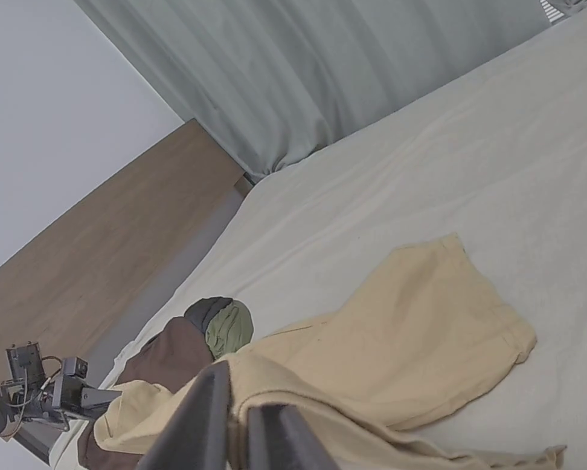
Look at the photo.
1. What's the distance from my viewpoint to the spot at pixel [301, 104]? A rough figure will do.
1.24 meters
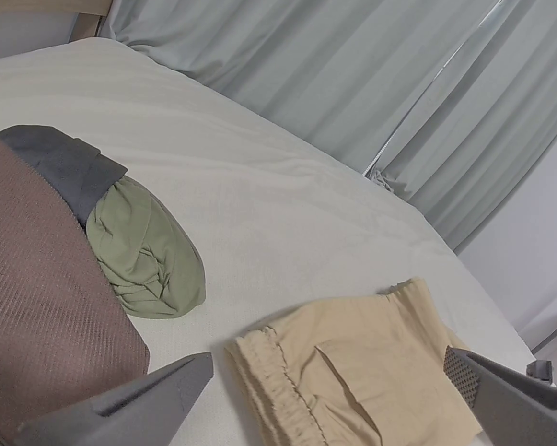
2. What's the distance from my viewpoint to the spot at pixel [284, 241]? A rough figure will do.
0.38 meters
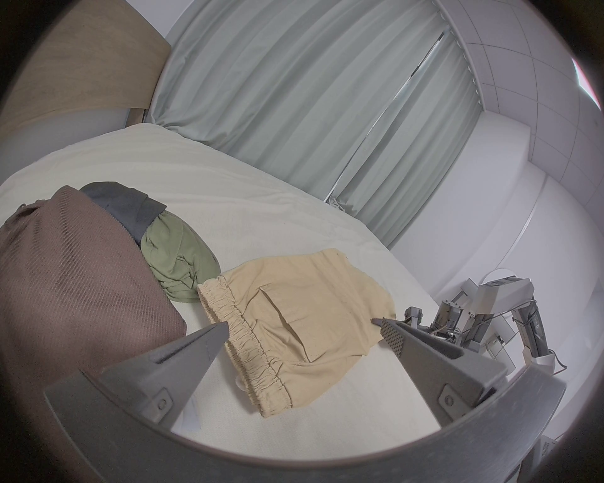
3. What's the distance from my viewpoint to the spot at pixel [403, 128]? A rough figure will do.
1.08 meters
